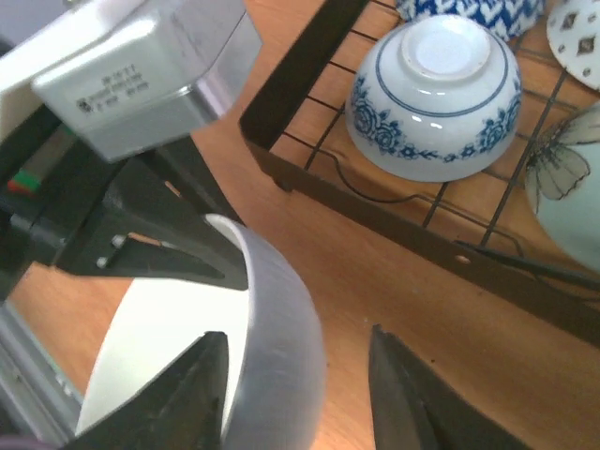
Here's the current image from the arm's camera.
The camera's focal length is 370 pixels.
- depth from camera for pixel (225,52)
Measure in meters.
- 0.080 m
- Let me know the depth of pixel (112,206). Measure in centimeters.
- 11.3 cm
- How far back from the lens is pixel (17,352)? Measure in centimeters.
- 28.0 cm
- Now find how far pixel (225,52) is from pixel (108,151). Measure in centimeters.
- 3.9 cm
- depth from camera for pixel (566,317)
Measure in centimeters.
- 18.9 cm
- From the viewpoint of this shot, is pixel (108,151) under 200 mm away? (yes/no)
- Yes
